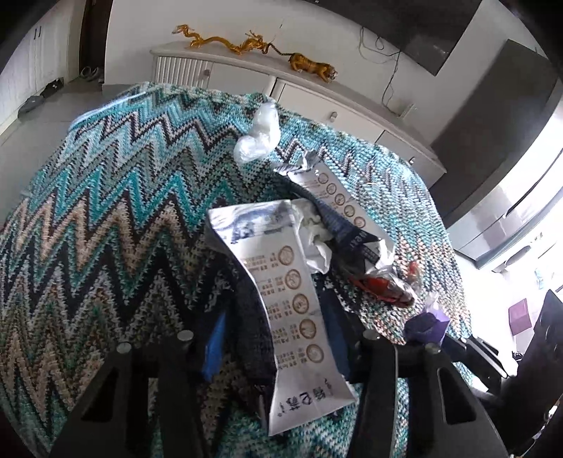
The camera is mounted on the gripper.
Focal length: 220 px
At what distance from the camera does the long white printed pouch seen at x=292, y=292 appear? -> roughly 4.3 in
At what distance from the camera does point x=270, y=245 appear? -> roughly 4.6 in
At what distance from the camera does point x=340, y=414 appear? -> roughly 4.4 in
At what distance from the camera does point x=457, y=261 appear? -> roughly 10.8 in
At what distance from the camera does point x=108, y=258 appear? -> roughly 4.6 in
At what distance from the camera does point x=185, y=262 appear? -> roughly 5.4 in
